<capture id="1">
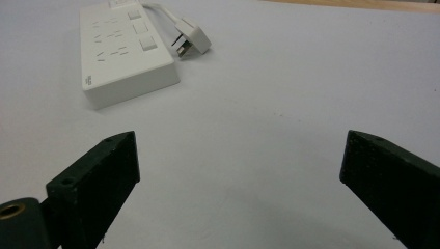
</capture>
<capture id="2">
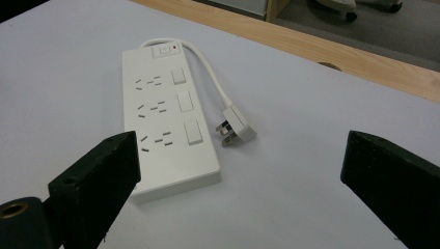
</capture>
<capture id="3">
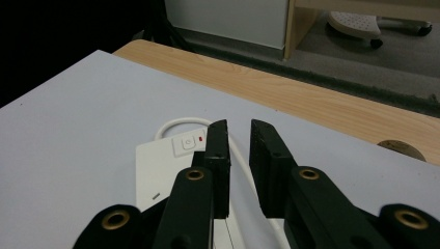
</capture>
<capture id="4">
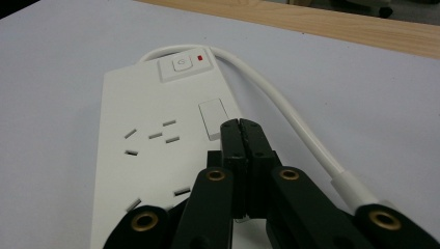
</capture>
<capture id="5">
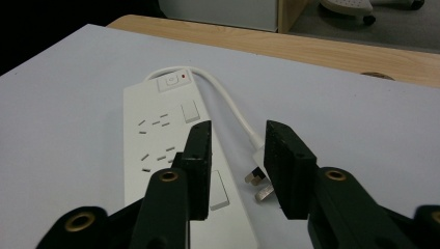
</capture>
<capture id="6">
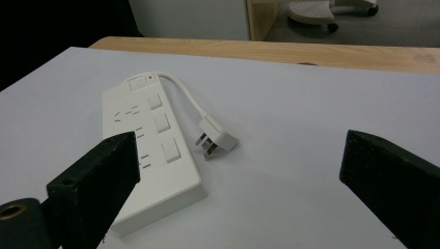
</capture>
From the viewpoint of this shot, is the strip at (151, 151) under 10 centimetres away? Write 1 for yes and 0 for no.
0
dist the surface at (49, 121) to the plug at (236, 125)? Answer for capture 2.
About 23.3 centimetres
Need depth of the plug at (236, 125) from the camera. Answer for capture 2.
About 22.6 centimetres
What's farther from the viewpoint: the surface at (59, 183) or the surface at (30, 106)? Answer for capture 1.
The surface at (30, 106)
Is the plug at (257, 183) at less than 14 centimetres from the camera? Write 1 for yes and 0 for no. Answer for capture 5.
0
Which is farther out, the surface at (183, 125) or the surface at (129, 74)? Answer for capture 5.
The surface at (129, 74)
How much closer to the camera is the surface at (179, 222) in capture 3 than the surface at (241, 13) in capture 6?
131.7 centimetres
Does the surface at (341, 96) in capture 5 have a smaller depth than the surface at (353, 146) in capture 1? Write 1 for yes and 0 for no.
0
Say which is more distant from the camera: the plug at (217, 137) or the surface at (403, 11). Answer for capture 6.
The surface at (403, 11)
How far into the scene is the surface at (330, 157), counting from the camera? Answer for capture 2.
About 23.7 centimetres
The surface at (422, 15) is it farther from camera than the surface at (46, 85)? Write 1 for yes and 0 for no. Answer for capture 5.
1
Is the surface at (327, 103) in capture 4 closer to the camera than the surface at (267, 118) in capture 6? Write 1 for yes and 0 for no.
1
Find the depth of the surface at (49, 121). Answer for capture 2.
About 27.7 centimetres
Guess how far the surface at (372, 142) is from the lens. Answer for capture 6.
About 8.0 centimetres
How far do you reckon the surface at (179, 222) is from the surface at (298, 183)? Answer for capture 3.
About 3.5 centimetres
